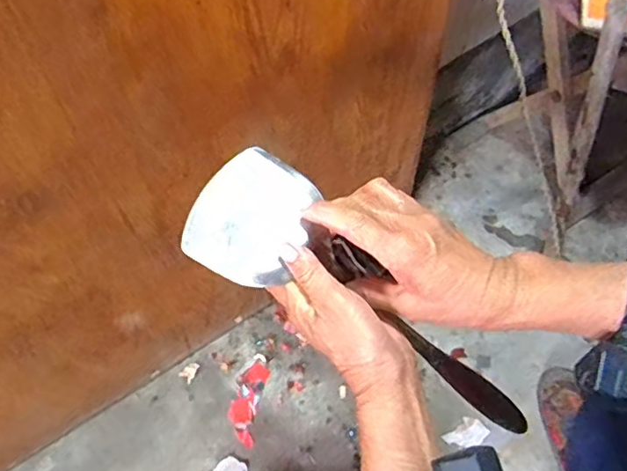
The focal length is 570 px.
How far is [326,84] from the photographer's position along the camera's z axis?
61.6 cm

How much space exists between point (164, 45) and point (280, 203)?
0.159 m

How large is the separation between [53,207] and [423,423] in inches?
14.04

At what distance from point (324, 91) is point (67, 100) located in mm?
285

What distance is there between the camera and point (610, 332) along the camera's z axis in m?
0.362

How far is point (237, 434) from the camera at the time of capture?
0.860m

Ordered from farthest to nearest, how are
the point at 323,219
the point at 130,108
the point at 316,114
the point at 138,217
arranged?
the point at 316,114 → the point at 138,217 → the point at 130,108 → the point at 323,219

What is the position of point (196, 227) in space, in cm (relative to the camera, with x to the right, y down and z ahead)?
(-8.5, -0.6, 41.0)

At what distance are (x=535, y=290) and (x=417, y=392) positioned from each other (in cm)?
9.7

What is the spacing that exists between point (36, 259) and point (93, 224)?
62 mm

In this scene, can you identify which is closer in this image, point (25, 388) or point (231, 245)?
point (231, 245)

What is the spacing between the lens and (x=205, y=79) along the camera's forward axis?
498 mm

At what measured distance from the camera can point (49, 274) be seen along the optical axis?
22.02 inches

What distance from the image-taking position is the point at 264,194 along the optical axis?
42.1 cm

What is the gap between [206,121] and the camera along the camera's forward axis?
540 mm

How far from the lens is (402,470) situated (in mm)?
344

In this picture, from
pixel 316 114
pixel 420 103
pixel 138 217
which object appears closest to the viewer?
pixel 138 217

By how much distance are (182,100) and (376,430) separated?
0.319 m

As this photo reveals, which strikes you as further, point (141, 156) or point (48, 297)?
point (48, 297)

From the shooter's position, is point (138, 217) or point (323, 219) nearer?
point (323, 219)

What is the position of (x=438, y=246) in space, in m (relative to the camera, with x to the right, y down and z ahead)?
(0.079, 0.007, 0.369)

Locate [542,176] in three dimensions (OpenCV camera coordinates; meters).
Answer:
(0.416, -0.108, 1.077)

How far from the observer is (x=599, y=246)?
1015 millimetres
